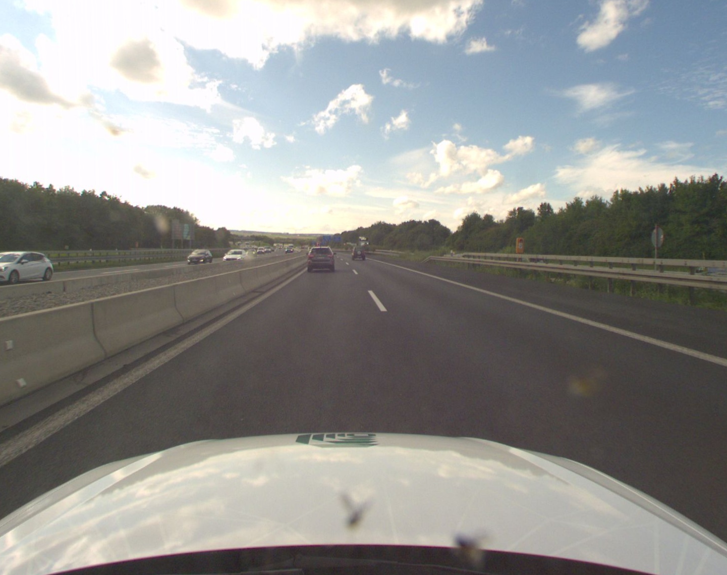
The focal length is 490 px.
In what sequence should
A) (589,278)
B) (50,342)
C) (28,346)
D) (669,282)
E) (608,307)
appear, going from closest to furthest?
1. (28,346)
2. (50,342)
3. (608,307)
4. (669,282)
5. (589,278)

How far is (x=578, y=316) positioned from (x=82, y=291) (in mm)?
10572

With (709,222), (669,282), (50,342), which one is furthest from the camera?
(709,222)

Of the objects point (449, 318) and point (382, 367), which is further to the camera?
point (449, 318)

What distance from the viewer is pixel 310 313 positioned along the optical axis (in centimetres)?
1171

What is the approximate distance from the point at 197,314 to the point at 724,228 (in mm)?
62557

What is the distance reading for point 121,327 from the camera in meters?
7.80

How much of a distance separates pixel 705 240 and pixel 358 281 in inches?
2136

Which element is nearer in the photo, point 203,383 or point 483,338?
point 203,383

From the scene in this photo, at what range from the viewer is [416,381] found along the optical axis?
579 cm

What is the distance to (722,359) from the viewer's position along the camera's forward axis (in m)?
6.89

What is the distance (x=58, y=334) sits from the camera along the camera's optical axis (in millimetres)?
6052

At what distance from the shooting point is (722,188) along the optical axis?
59665 mm

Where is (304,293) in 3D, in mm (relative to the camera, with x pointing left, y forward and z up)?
(2121, 16866, -181)

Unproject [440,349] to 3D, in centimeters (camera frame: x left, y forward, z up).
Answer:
(-111, 752, -89)

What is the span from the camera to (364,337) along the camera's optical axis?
27.7 feet

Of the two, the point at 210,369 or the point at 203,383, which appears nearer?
the point at 203,383

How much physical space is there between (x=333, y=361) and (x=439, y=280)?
16375 mm

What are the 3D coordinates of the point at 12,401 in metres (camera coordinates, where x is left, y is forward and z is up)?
(3.74, 5.05, -1.19)

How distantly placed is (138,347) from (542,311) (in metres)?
8.71

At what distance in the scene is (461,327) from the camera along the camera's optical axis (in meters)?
9.56

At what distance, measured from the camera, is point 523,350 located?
7.54 metres

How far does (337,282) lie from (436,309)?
1047 cm
